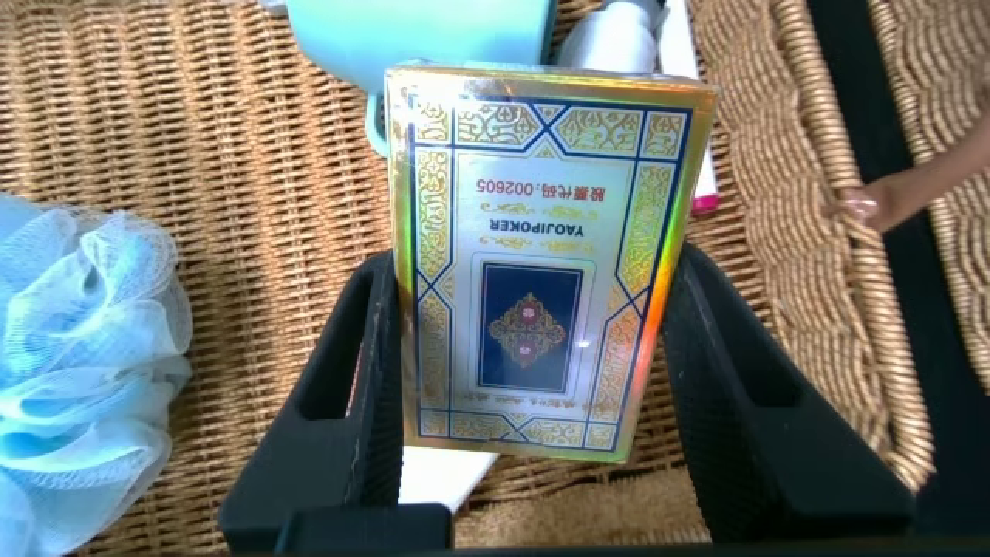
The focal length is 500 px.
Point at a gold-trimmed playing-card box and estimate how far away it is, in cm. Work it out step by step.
Pixel: (532, 265)
Edges: (396, 252), (672, 272)
Apparent size = sqrt((672 - 396)^2 + (272 - 252)^2) = 277 px
Physical size: about 6.1 cm
Depth = focal length * physical size / apparent size = 500 * 6.1 / 277 = 11.0 cm
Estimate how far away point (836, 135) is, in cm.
16.9
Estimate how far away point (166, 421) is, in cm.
19.5
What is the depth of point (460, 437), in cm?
13.4
